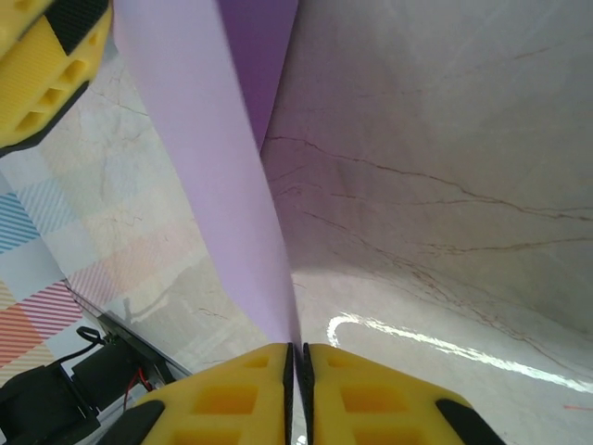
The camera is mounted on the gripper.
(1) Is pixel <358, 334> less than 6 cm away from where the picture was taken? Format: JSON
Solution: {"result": false}
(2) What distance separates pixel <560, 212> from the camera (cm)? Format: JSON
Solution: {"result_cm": 6.7}
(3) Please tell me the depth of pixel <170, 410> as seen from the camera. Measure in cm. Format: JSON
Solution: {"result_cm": 6.1}
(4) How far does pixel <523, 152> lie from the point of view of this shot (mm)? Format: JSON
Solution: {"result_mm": 67}
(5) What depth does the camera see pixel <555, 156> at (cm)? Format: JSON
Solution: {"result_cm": 6.4}
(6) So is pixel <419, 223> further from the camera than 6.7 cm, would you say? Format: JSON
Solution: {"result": true}
